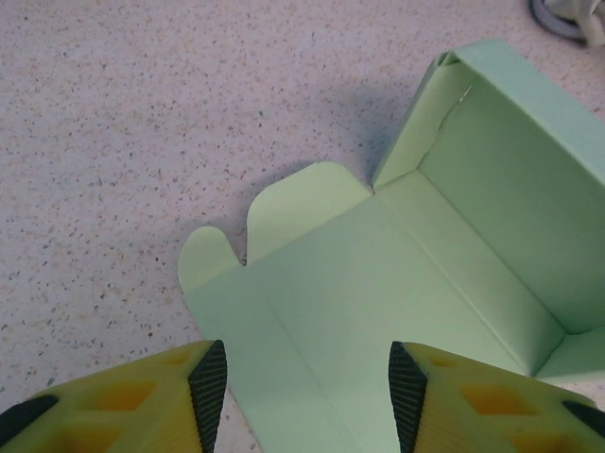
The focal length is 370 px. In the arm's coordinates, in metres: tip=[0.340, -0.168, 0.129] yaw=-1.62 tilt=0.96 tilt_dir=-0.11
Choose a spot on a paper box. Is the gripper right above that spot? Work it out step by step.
Paper box: at (471, 255)
Going straight down, the gripper lands at: (291, 392)
Offset right in the picture: about 0.114 m
Offset up in the picture: about 0.082 m
Picture right, in the arm's axes = (cos(yaw), sin(yaw)) = (cos(-1.62), sin(-1.62)) = (-0.049, -0.999)
Picture up, in the arm's axes = (-sin(yaw), cos(yaw)) = (0.999, -0.049)
Move = offset right * picture right + offset up * picture up = 0.114 * (-0.049, -0.999) + 0.082 * (0.999, -0.049) = (0.076, -0.118) m
Target = tip + move = (0.340, -0.168) + (0.076, -0.118) = (0.416, -0.286) m
Distance to move = sqrt(0.076^2 + (-0.118)^2) = 0.140 m
Lined up (within 0.02 m)? 0.140 >= 0.02, so no
